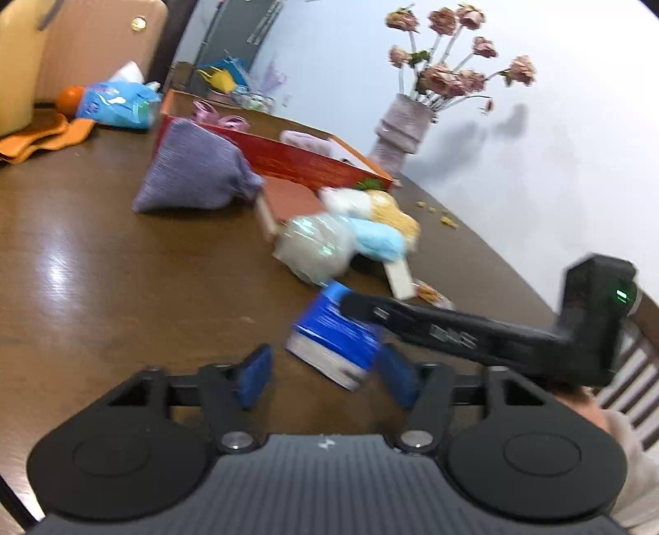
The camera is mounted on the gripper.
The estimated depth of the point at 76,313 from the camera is 137 millimetres.
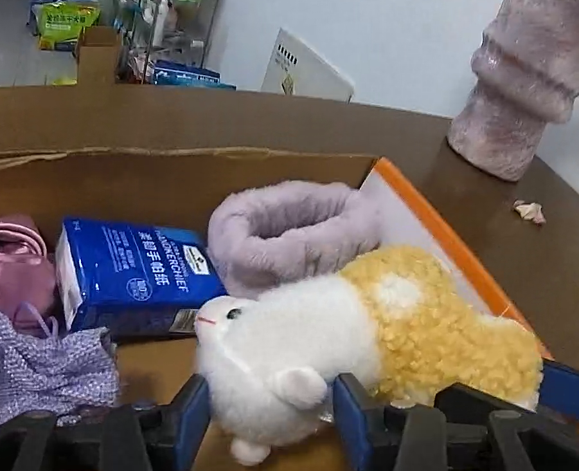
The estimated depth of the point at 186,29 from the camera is 1778 millimetres.
